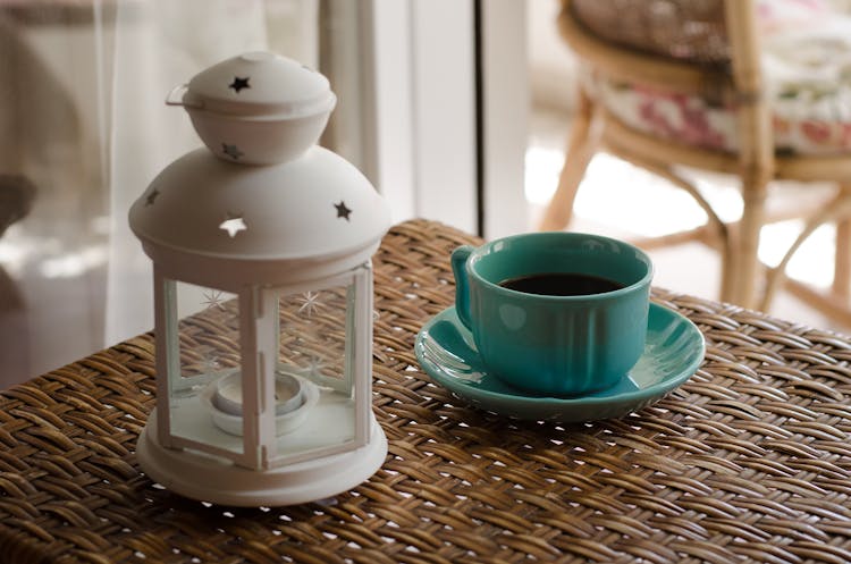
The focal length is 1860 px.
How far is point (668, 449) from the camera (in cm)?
91.2
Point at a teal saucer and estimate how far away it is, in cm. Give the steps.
Location: (609, 403)
Edge pixels: (426, 371), (696, 369)
Size in pixels = sqrt((696 - 426)^2 + (371 - 369)^2) = 270 px
Actual size: about 13.8 cm
Distance from the camera = focal length * actual size / size in pixels = 1860 * 13.8 / 270 = 95.1 cm
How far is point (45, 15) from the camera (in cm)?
125.2
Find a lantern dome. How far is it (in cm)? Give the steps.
Location: (259, 219)
Edge pixels: (129, 221), (388, 215)
Size in pixels = sqrt((388 - 129)^2 + (221 - 215)^2) = 259 px
Actual size: about 11.4 cm
Distance from the camera = focal length * actual size / size in pixels = 1860 * 11.4 / 259 = 81.9 cm
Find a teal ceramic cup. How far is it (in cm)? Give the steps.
Location: (549, 319)
Edge pixels: (456, 292), (645, 326)
Size in pixels = sqrt((645 - 456)^2 + (326 - 292)^2) = 192 px
Actual size: about 9.4 cm
Distance from the camera = focal length * actual size / size in pixels = 1860 * 9.4 / 192 = 91.1 cm
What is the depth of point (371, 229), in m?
0.838
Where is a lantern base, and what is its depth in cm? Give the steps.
Location: (259, 482)
Edge pixels: (143, 469), (375, 471)
Size in pixels = sqrt((375 - 143)^2 + (471 - 469)^2) = 232 px
Actual size: about 10.7 cm
Distance from the camera = focal length * actual size / size in pixels = 1860 * 10.7 / 232 = 85.8 cm
